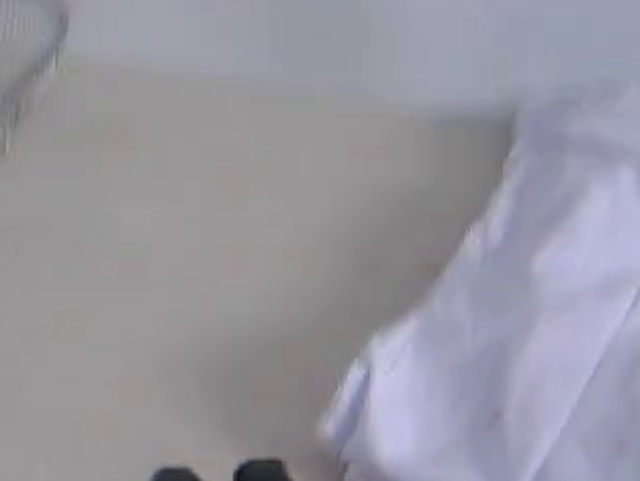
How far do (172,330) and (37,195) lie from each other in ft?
0.624

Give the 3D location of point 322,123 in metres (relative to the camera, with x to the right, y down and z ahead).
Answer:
(0.001, -0.084, 0.732)

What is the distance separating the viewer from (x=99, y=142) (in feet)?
2.444

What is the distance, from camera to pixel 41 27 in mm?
800

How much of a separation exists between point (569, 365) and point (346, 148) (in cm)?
27.7

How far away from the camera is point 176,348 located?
555 mm

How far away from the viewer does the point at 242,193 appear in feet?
2.203

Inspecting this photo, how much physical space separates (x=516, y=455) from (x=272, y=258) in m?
0.221

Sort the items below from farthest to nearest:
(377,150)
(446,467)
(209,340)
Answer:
1. (377,150)
2. (209,340)
3. (446,467)

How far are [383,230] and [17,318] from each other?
228 mm

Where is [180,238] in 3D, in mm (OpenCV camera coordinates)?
(-88, -1, 636)

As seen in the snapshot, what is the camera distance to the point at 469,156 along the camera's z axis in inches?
26.77

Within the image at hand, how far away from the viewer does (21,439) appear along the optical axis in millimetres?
510

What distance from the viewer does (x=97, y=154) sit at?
732 mm

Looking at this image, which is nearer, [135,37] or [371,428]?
[371,428]

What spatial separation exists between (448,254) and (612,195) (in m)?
0.095

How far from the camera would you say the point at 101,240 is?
0.645 meters

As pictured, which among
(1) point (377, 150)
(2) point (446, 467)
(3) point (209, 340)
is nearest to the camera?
(2) point (446, 467)

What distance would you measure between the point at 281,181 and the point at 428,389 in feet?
0.799

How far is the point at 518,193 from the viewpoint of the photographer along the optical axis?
584mm

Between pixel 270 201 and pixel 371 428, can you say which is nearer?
pixel 371 428

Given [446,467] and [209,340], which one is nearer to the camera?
[446,467]

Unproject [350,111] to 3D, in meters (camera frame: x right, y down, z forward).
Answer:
(0.022, -0.093, 0.740)
